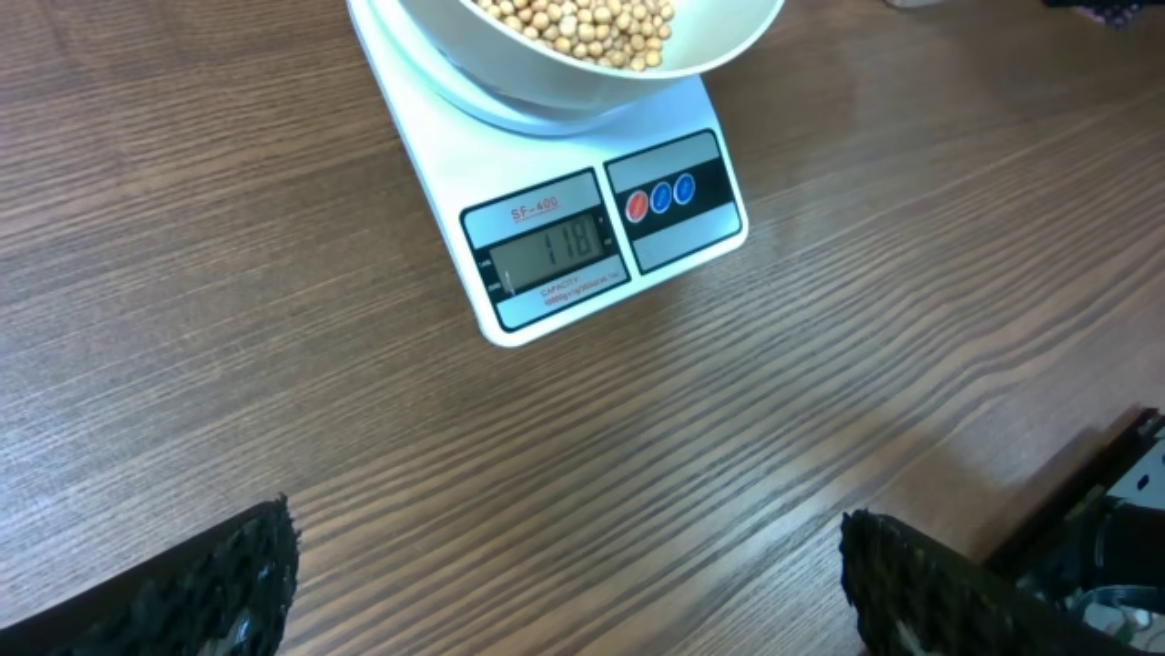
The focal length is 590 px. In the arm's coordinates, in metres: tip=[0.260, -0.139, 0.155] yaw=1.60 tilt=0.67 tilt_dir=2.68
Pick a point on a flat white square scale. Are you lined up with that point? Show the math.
Flat white square scale: pixel (601, 217)
Where the gripper would land, going straight down: (442, 455)
Error right in the picture ≈ 0.065 m
Error up in the picture ≈ 0.106 m
Picture right, in the arm's axes = (cos(yaw), sin(yaw)) = (cos(1.60), sin(1.60)) = (-0.029, 1.000)
Picture up, in the arm's axes = (-sin(yaw), cos(yaw)) = (-1.000, -0.029)
Move = error right · picture right + error up · picture up = 0.065 · (-0.029, 1.000) + 0.106 · (-1.000, -0.029) = (-0.108, 0.062) m
Target = tip + move = (0.260, -0.139) + (-0.108, 0.062) = (0.152, -0.077) m
Length of the move = √((-0.108)² + 0.062²) = 0.125 m
Lined up (within 0.02 m)? 0.125 ≥ 0.02, so no
